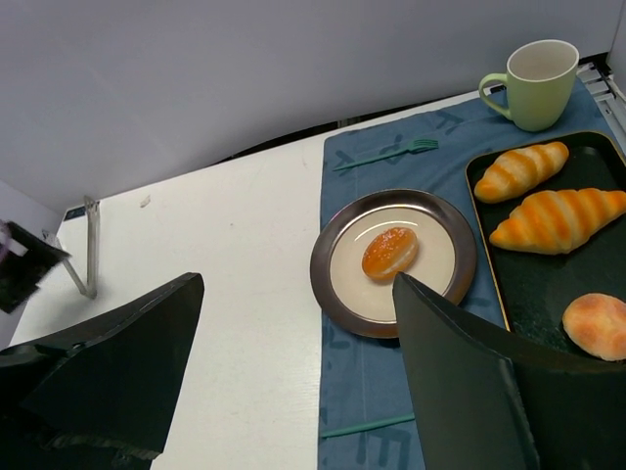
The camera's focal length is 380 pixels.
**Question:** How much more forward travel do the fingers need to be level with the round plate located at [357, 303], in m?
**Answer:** 0.180 meters

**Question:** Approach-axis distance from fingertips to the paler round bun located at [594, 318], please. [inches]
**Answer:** 3.9 inches

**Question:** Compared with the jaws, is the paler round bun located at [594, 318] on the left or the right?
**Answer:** Right

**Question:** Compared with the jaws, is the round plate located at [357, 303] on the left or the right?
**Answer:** Right

